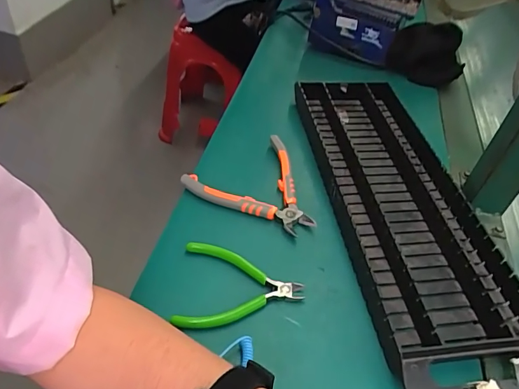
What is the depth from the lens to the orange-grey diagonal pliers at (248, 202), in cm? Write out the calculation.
Edges: (186, 188), (284, 145)
Actual size across the view: about 12.5 cm
Apparent size = sqrt((284 - 186)^2 + (188 - 145)^2) = 107 px
Focal length: about 420 px
Depth = focal length * actual size / apparent size = 420 * 12.5 / 107 = 49.1 cm
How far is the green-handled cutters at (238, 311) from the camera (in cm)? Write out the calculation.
Edges: (169, 321), (302, 285)
Actual size across the view: about 12.5 cm
Apparent size = sqrt((302 - 169)^2 + (321 - 285)^2) = 138 px
Depth = focal length * actual size / apparent size = 420 * 12.5 / 138 = 38.0 cm
